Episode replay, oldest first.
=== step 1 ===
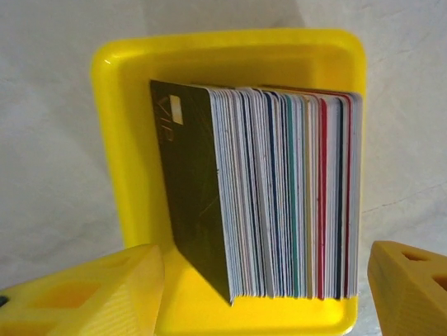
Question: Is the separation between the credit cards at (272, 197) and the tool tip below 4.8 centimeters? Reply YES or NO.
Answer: YES

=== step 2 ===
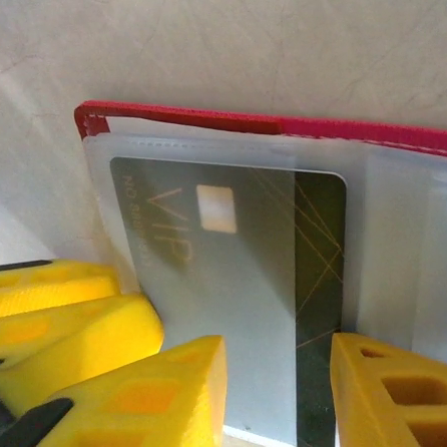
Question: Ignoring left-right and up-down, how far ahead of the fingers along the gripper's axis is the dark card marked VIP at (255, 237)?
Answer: ~0.7 centimeters

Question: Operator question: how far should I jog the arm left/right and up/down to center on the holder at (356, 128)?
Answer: Right by 1.4 centimeters, then up by 5.4 centimeters

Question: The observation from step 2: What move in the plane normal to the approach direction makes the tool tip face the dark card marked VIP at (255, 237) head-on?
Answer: Left by 0.5 centimeters, then up by 2.9 centimeters

